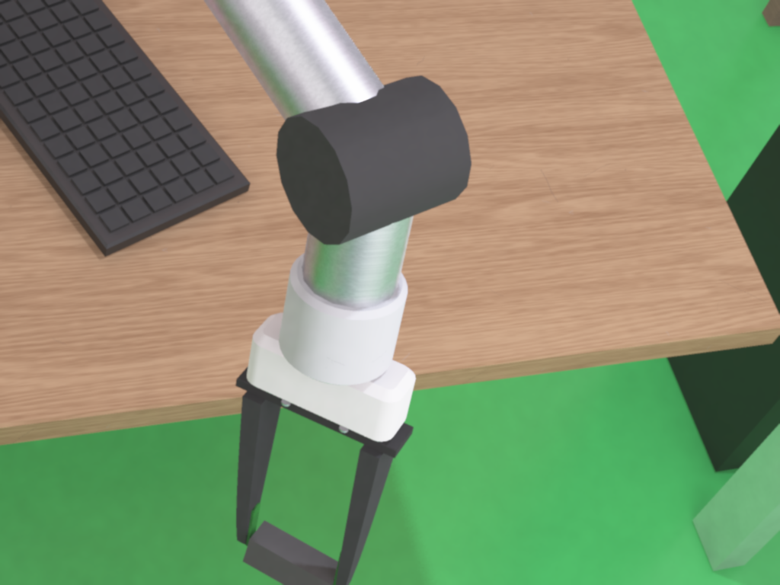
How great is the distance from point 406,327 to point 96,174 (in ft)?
0.848

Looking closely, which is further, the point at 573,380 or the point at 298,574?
the point at 573,380

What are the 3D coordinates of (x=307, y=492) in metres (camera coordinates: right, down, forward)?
(-0.106, 0.256, 2.044)

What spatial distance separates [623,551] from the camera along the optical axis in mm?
2110

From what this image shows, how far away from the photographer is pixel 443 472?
211.0 cm

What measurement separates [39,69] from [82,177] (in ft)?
0.352

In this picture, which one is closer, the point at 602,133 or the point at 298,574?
the point at 298,574

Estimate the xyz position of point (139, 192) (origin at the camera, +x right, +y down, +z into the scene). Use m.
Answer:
(-0.187, -0.075, 1.192)

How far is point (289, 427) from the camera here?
2.090 m

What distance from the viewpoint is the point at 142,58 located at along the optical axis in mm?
1268

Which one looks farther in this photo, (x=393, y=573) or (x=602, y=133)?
(x=393, y=573)

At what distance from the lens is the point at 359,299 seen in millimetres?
765

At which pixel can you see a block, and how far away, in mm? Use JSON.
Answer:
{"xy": [288, 558], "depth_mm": 902}

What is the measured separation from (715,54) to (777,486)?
0.976m

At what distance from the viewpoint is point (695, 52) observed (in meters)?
2.687

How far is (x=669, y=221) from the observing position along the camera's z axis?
52.33 inches

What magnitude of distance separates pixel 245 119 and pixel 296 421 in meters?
0.876

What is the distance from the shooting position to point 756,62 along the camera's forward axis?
271.0 centimetres
